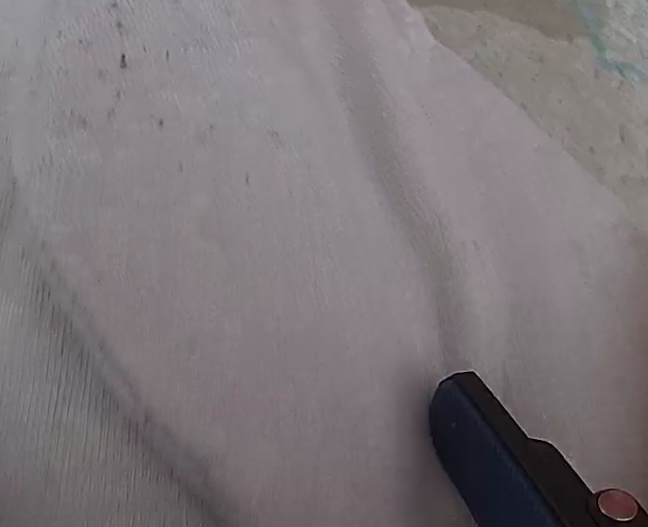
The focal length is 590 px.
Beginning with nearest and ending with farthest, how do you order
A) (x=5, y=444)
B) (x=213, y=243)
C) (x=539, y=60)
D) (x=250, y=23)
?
(x=5, y=444) → (x=213, y=243) → (x=250, y=23) → (x=539, y=60)

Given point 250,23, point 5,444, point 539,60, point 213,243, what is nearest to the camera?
point 5,444

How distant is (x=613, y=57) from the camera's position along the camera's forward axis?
0.671 ft

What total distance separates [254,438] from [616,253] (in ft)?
0.363

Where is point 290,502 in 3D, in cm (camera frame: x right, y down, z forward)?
(-0.4, 4.3, 10.0)

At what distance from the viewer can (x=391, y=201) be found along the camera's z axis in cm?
13.5

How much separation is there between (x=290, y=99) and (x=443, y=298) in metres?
0.059

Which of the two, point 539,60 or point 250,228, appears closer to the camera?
point 250,228

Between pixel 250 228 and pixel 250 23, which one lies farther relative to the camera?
pixel 250 23

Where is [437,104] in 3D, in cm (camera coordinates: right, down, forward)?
(3.4, -4.4, 16.4)

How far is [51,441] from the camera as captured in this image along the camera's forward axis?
95 millimetres

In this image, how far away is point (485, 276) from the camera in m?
0.137

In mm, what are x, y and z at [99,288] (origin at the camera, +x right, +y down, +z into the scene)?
(-42, 5, 105)

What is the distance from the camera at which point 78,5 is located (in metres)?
0.122

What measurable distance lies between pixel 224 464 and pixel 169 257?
41mm

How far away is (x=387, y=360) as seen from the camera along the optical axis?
11.8 cm

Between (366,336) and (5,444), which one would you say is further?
(366,336)

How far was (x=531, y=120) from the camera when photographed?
0.559 ft

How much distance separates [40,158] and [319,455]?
3.19 inches

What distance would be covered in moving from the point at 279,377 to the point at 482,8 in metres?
0.159

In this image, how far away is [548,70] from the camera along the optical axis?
0.188m

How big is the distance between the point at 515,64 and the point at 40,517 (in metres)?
0.186

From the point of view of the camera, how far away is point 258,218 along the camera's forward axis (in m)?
0.121
